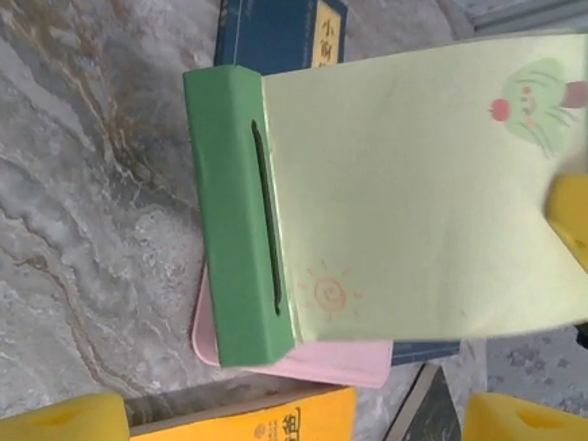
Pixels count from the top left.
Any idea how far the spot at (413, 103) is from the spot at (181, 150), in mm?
That's roughly 190 mm.

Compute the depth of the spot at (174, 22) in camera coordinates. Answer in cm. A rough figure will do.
Looks like 32 cm.

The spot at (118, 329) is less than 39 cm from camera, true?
Yes

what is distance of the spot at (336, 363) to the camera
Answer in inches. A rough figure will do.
About 15 in from the camera.

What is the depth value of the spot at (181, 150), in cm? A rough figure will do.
Estimated at 32 cm.

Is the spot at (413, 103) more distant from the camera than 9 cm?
Yes

